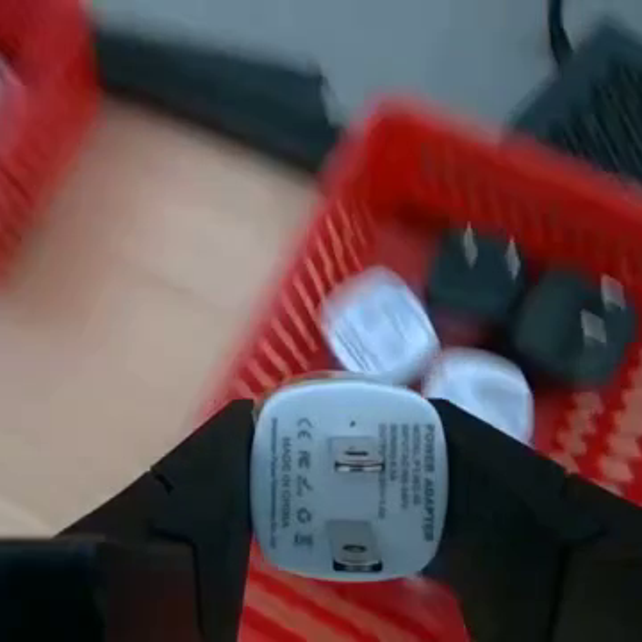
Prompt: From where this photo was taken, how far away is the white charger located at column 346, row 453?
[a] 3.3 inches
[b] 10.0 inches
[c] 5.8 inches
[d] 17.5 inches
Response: [a]

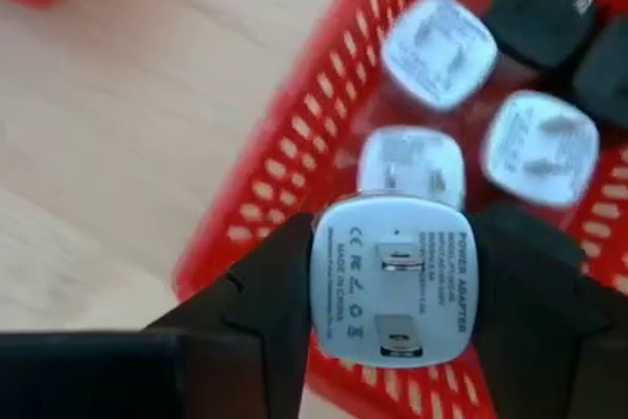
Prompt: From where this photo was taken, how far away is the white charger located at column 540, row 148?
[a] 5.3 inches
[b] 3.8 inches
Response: [a]

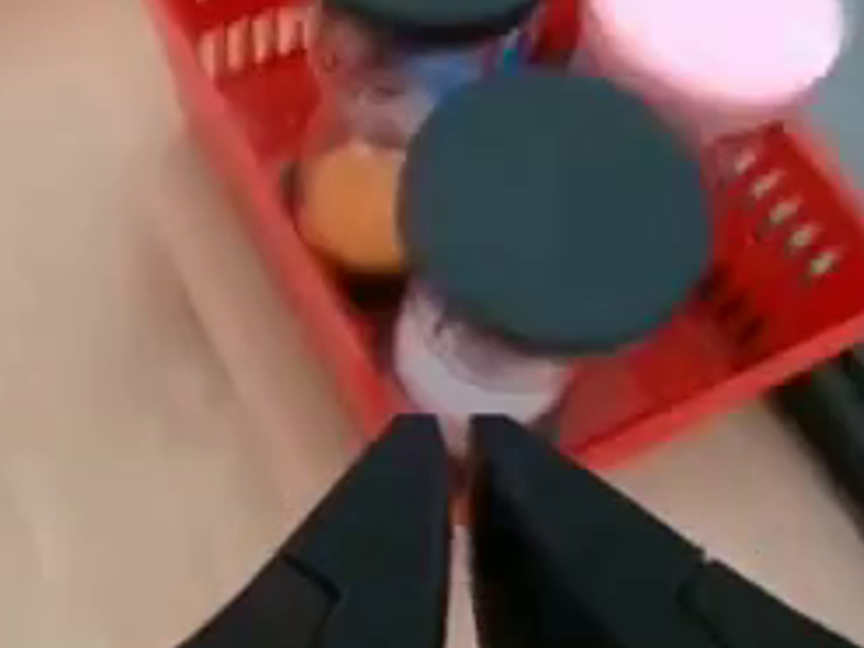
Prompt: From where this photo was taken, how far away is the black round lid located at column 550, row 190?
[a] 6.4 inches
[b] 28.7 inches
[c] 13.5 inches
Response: [a]

